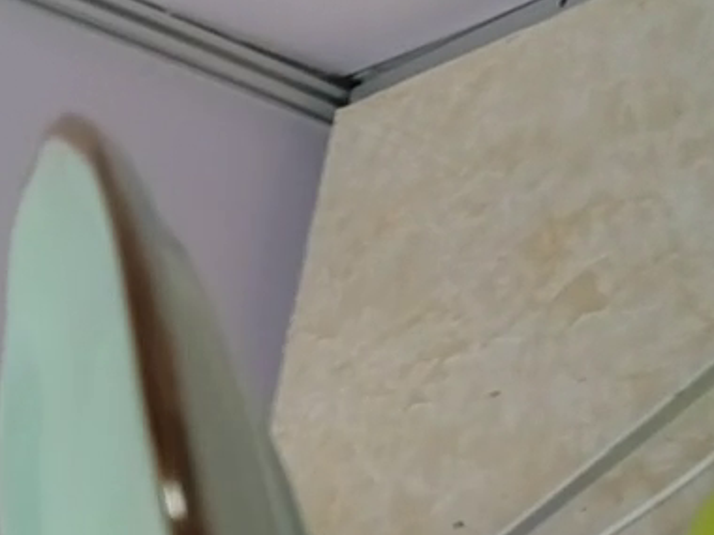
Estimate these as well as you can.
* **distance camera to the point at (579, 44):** 57.5 centimeters
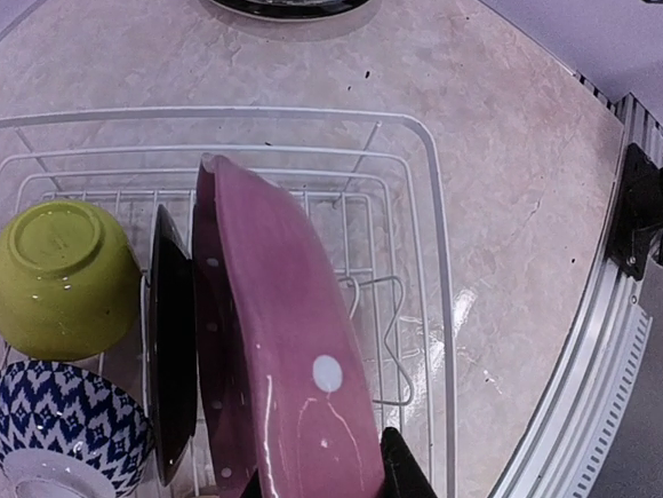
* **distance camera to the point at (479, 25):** 44.3 centimeters
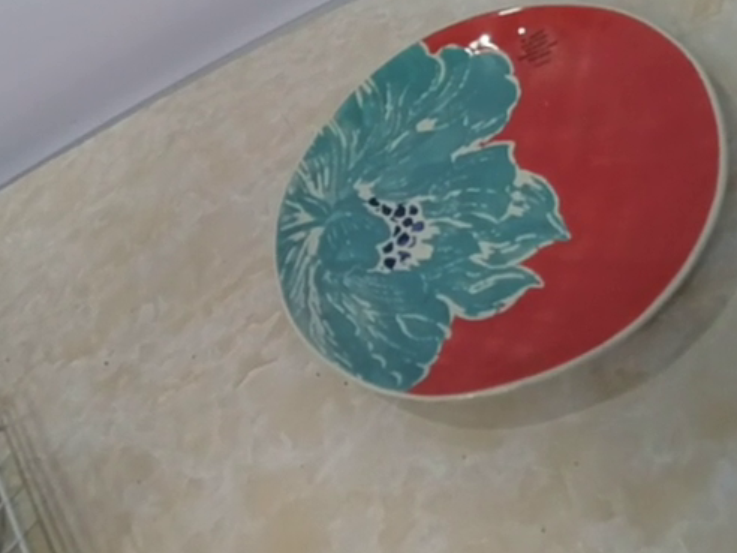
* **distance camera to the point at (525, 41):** 37.7 centimeters
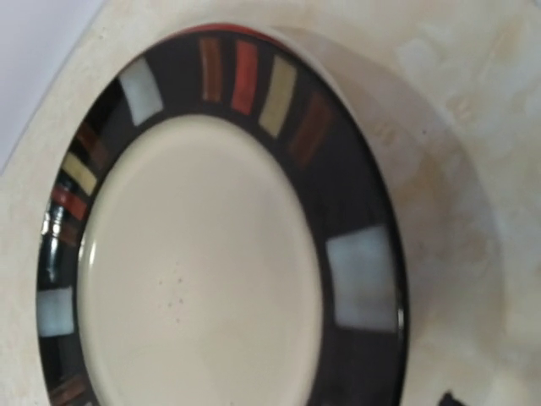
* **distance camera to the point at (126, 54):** 27.0 centimeters
